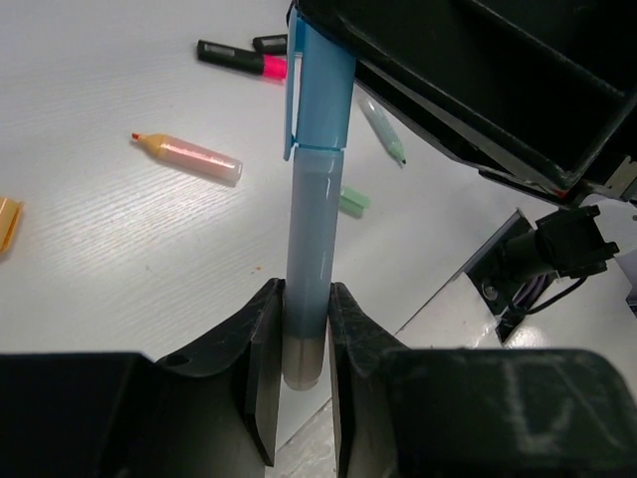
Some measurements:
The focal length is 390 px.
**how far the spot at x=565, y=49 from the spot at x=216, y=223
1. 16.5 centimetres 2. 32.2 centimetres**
2. 32.2 centimetres

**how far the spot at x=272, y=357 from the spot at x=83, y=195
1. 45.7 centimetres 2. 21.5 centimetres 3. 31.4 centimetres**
3. 31.4 centimetres

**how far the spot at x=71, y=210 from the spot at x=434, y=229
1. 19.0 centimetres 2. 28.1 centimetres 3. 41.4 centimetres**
3. 41.4 centimetres

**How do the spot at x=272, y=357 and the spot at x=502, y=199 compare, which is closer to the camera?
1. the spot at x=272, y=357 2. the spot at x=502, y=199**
1. the spot at x=272, y=357

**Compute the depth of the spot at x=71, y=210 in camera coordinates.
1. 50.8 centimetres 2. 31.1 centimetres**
2. 31.1 centimetres

